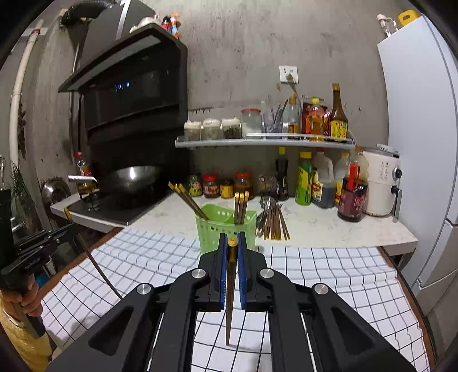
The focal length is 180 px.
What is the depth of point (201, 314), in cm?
28.2
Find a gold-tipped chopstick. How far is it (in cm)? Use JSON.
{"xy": [183, 191], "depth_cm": 34.3}
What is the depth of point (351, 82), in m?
0.583
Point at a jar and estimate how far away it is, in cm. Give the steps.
Pixel: (210, 182)
Opposite edges: (211, 174), (211, 198)
Size in the image = 198 - 174 = 24 px
True size ≈ 11.6 cm
Distance from the camera = focal length * true size / size in the image = 180 * 11.6 / 24 = 87.0 cm
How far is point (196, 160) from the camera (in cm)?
90.6
